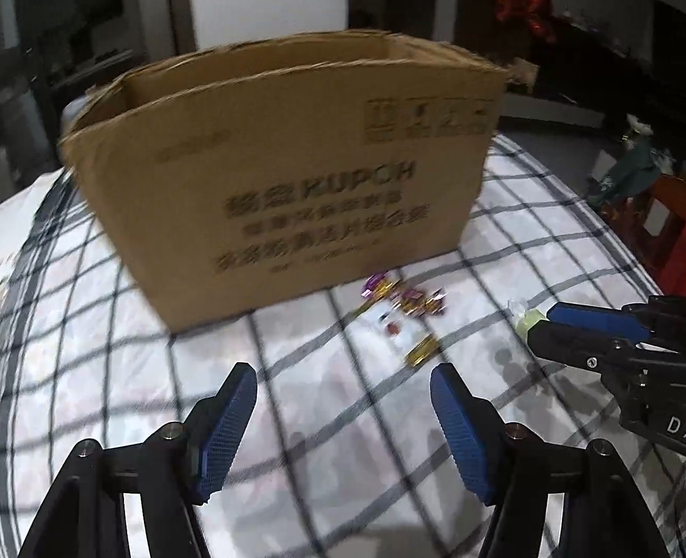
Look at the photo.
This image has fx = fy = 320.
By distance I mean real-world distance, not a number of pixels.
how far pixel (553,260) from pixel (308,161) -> about 0.242 m
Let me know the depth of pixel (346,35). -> about 0.216 m
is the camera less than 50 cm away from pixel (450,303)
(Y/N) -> Y
